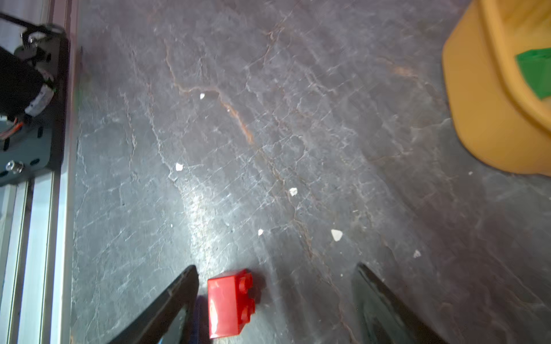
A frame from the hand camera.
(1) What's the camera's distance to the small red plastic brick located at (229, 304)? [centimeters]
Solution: It's about 12.4 centimeters away.
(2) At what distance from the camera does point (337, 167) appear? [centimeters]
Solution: Roughly 17.5 centimeters.
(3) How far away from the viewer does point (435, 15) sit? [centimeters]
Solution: 21.4 centimeters or so.
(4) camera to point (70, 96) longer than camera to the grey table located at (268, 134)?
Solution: Yes.
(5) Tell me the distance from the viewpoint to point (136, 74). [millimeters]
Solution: The depth is 240 millimeters.
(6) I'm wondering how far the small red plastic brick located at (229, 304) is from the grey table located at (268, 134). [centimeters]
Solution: ~13.5 centimeters
